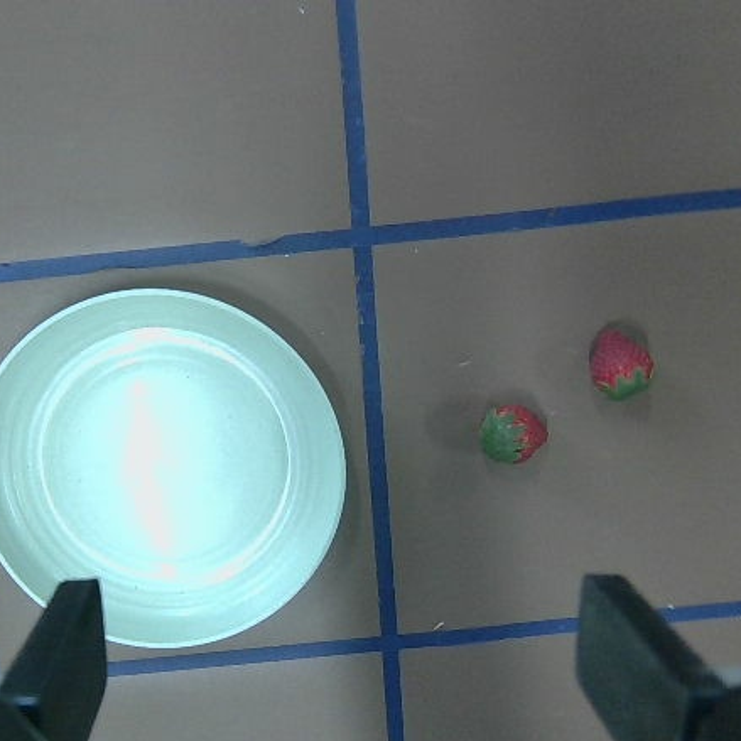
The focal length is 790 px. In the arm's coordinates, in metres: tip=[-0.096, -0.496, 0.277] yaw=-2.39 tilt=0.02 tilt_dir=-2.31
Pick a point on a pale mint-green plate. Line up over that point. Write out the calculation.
Pale mint-green plate: at (159, 454)
Going straight down, the gripper lands at: (305, 378)
Offset right in the picture ≈ -0.080 m
Offset up in the picture ≈ -0.044 m
Picture right, in the arm's axes = (cos(yaw), sin(yaw)) = (cos(-2.39), sin(-2.39)) = (-0.731, -0.683)
Picture up, in the arm's axes = (-sin(yaw), cos(yaw)) = (0.683, -0.731)
Move = offset right × picture right + offset up × picture up = -0.080 × (-0.731, -0.683) + (-0.044) × (0.683, -0.731) = (0.028, 0.087) m
Goal = tip + move = (-0.096, -0.496) + (0.028, 0.087) = (-0.068, -0.409) m
Length of the move = √(0.028² + 0.087²) = 0.091 m
Already lined up (within 0.02 m)? 0.091 ≥ 0.02, so no
